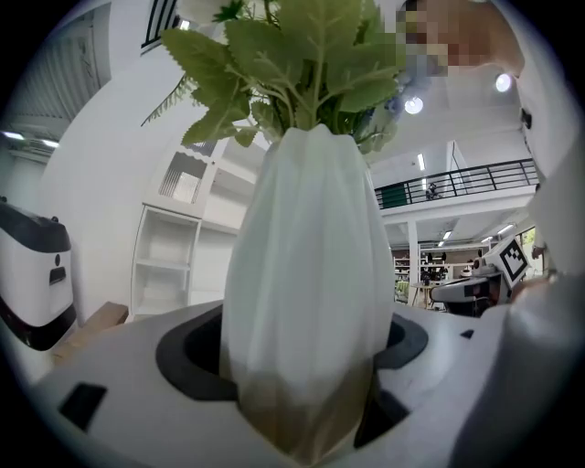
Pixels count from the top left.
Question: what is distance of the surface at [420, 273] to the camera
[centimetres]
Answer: Its depth is about 325.1 cm.

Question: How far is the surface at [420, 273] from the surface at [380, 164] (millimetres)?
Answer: ~3621 mm

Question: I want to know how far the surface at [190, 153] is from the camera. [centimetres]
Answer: I'd say 57.8 cm.

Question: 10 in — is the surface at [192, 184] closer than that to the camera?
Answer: No

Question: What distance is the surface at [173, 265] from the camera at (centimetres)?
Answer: Its depth is about 53.3 cm.

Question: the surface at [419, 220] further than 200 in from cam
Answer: No

